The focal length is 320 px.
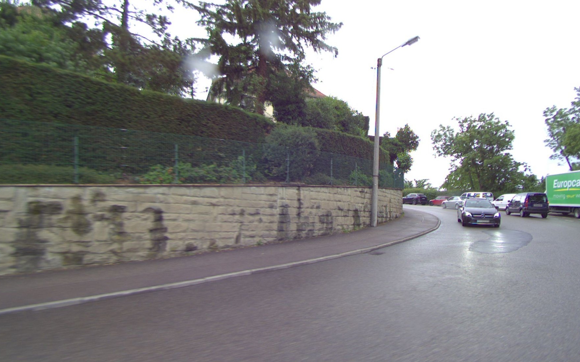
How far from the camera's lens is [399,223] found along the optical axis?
639 inches

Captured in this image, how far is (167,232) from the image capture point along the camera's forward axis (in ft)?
27.0

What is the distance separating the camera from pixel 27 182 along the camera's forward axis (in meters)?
6.69

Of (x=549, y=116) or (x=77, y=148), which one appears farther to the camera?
(x=549, y=116)

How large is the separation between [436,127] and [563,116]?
15.8 m

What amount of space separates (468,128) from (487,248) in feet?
131

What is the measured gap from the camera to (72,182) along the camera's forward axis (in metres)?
7.12

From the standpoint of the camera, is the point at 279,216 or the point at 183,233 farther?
the point at 279,216

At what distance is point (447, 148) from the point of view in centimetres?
4710

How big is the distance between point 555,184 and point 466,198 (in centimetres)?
911

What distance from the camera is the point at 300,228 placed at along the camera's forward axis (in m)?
11.4

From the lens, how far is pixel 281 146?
11231 mm

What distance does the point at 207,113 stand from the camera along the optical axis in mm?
9698

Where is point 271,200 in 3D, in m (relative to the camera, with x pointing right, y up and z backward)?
(-0.60, -0.60, -10.49)

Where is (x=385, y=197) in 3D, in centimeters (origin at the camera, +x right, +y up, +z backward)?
(531, -88, -1785)

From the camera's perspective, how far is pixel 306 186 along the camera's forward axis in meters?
11.7

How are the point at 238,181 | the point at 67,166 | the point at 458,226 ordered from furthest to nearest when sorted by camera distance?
the point at 458,226 → the point at 238,181 → the point at 67,166

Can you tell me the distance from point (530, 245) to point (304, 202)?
24.1ft

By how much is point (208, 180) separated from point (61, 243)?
12.4ft

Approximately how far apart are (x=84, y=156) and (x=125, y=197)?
1381 millimetres

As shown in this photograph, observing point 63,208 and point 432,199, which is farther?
point 432,199

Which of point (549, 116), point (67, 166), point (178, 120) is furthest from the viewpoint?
point (549, 116)

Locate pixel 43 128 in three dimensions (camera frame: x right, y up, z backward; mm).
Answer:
(-5518, 1132, -7388)
